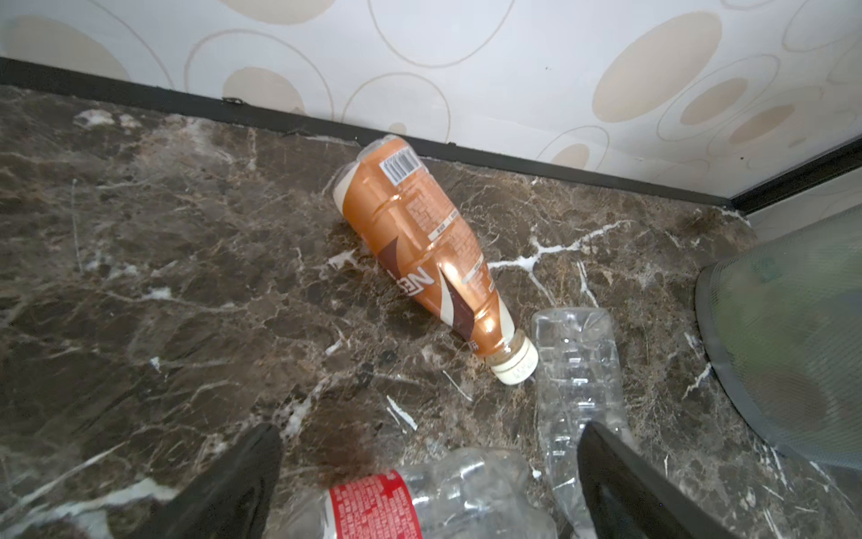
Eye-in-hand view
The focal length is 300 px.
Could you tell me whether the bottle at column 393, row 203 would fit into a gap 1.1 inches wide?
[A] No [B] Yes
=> A
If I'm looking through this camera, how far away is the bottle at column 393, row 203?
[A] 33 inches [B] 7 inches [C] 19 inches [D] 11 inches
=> B
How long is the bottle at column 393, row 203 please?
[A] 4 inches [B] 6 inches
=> B
